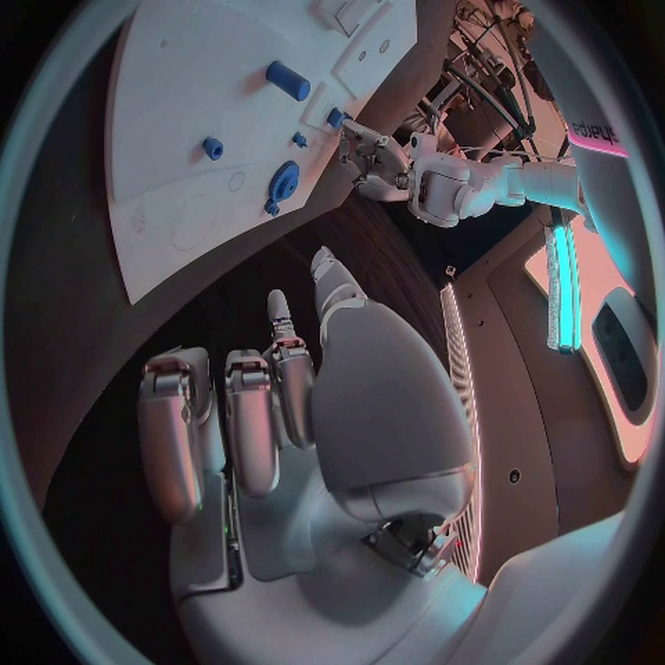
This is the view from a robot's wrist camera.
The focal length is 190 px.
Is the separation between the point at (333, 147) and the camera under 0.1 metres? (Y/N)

N

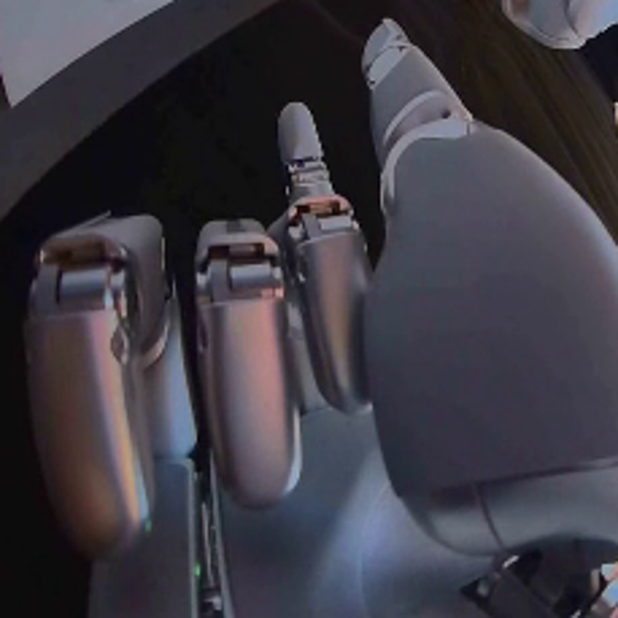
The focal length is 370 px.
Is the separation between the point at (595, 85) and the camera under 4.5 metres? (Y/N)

Y

